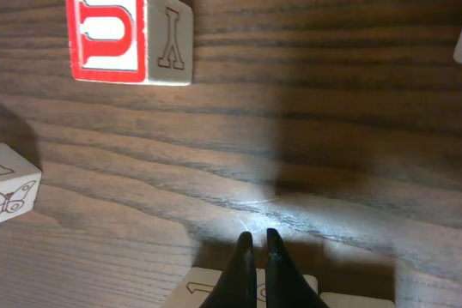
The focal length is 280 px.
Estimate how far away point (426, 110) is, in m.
0.092
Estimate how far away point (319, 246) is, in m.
0.112
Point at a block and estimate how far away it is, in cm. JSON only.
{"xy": [130, 34], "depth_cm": 8.4}
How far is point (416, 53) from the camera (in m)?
0.090
